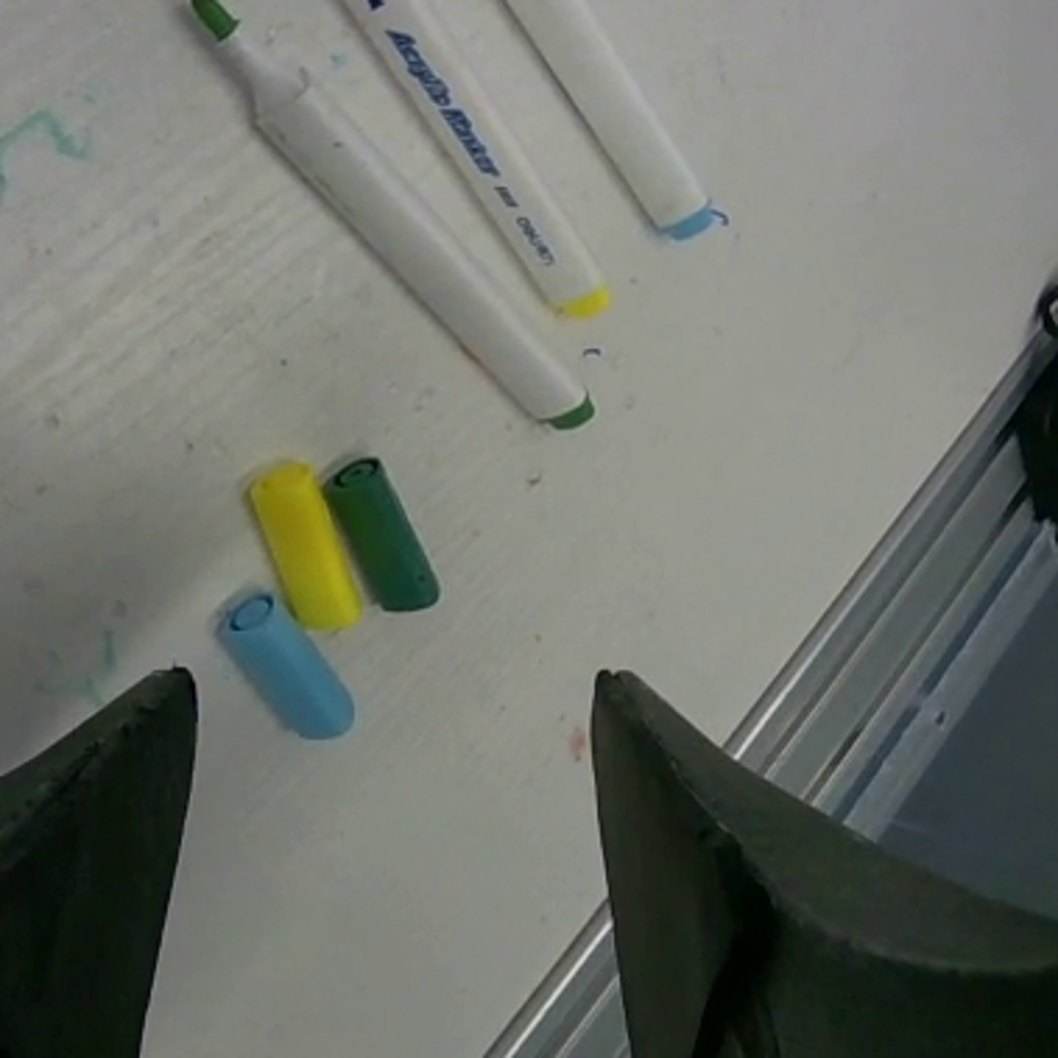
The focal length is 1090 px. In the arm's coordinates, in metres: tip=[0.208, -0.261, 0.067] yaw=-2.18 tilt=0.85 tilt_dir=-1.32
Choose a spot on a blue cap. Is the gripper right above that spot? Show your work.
Blue cap: pixel (263, 637)
Spot straight below the gripper: (217, 576)
Offset right in the picture ≈ 0.005 m
Offset up in the picture ≈ -0.011 m
Picture right, in the arm's axes = (cos(yaw), sin(yaw)) = (cos(-2.18), sin(-2.18)) = (-0.572, -0.820)
Picture up, in the arm's axes = (-sin(yaw), cos(yaw)) = (0.820, -0.572)
Move = offset right · picture right + offset up · picture up = 0.005 · (-0.572, -0.820) + (-0.011) · (0.820, -0.572) = (-0.012, 0.002) m
Goal = tip + move = (0.208, -0.261) + (-0.012, 0.002) = (0.196, -0.259) m
Distance to move = √((-0.012)² + 0.002²) = 0.012 m
Lined up (within 0.02 m)? 0.012 < 0.02, so yes
